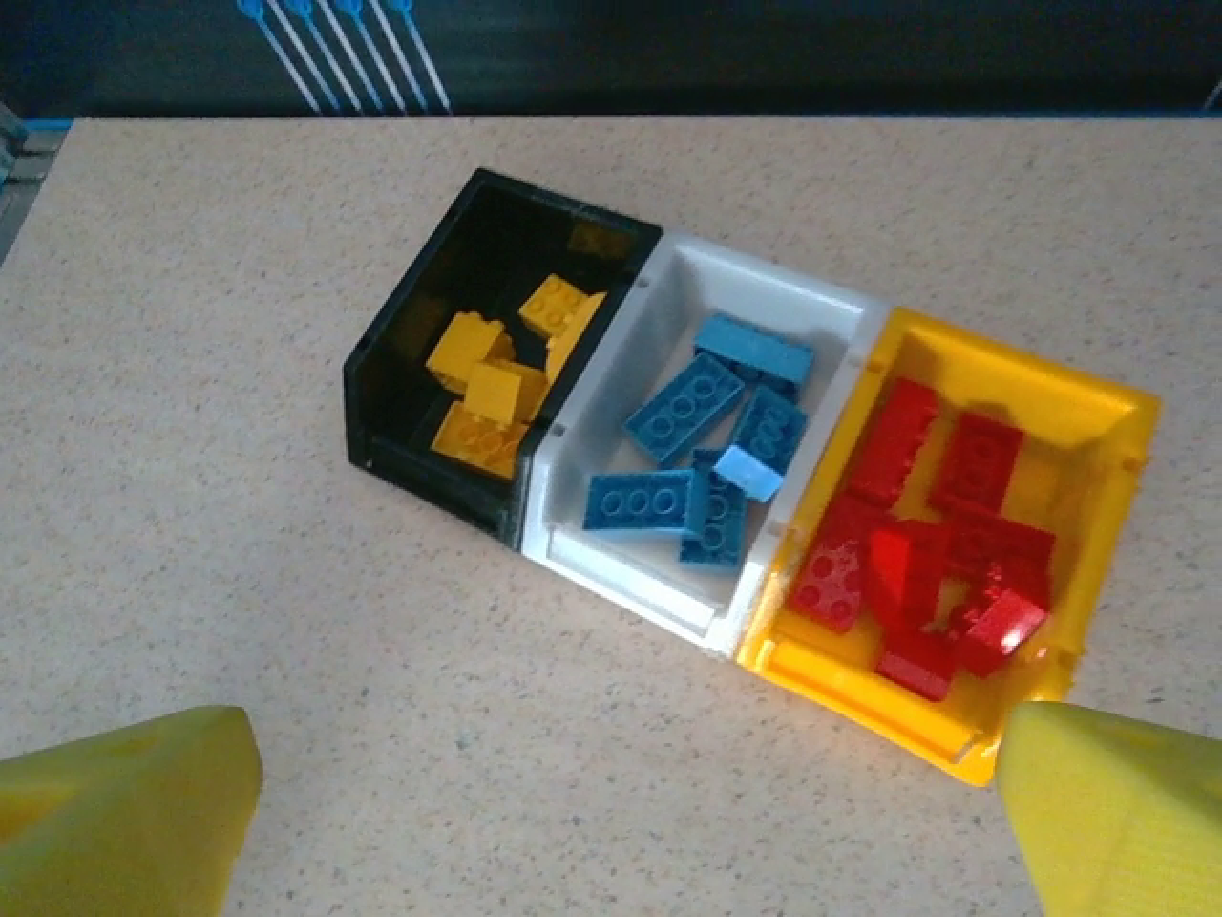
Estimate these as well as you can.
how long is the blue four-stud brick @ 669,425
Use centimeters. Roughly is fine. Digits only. 6
